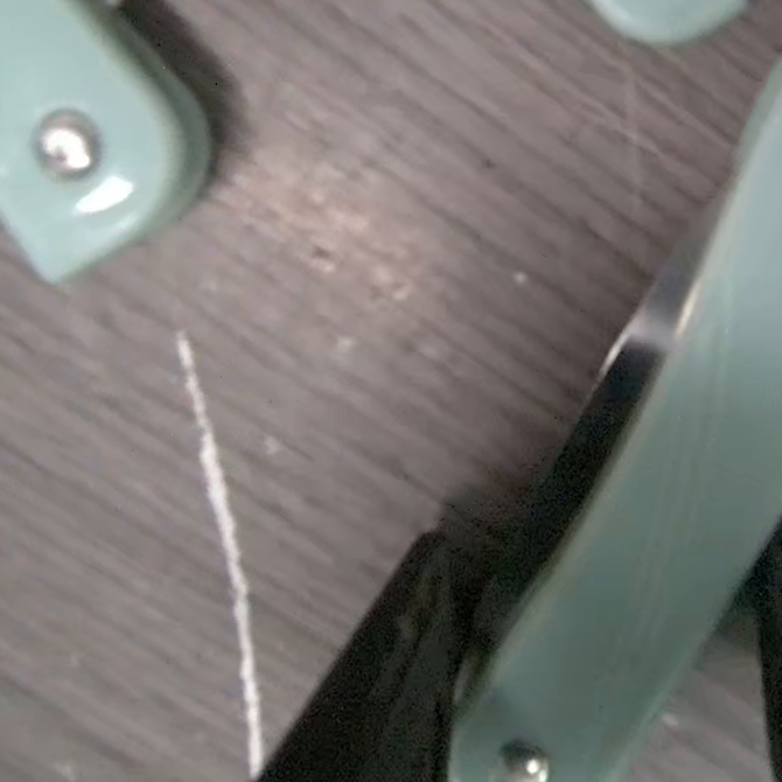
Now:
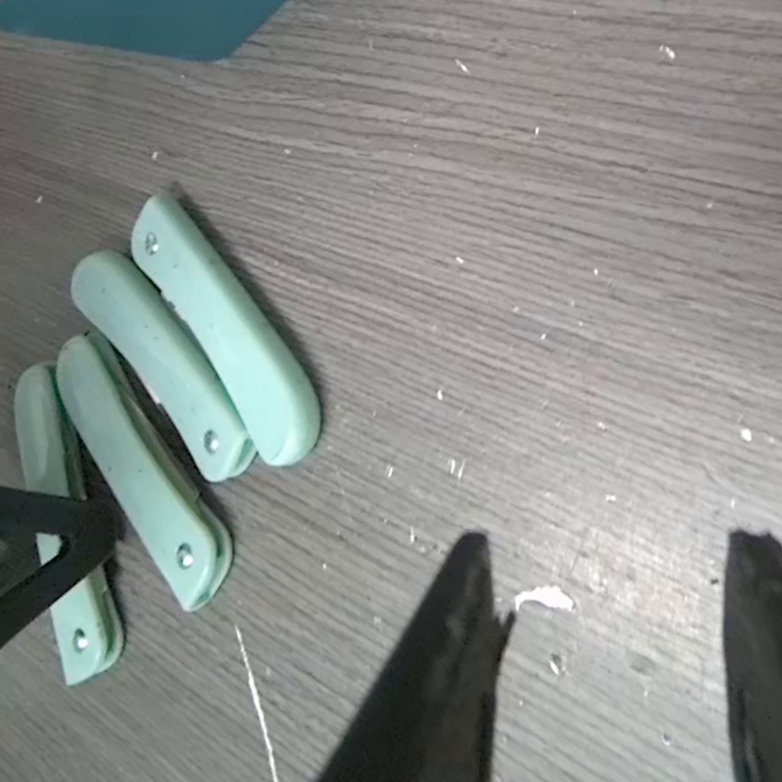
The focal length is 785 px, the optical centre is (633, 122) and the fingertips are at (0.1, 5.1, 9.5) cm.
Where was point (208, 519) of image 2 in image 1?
[159, 80]
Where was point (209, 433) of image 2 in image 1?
out of view
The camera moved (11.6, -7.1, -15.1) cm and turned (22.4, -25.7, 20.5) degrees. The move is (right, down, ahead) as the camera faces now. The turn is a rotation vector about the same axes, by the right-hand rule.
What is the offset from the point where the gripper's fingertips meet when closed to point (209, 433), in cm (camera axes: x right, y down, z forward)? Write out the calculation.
In image 1: out of view, so can't triangulate
Depth by eye ≈ 23.8 cm
Right of the camera ≈ -12.8 cm
Down from the camera ≈ 8.8 cm
From the fingertips = (right, down, depth) − fingertips = (-12.8, 8.8, 23.8) − (0.1, 5.1, 9.5) = (-12.9, 3.7, 14.3) cm
Between the fingers? no
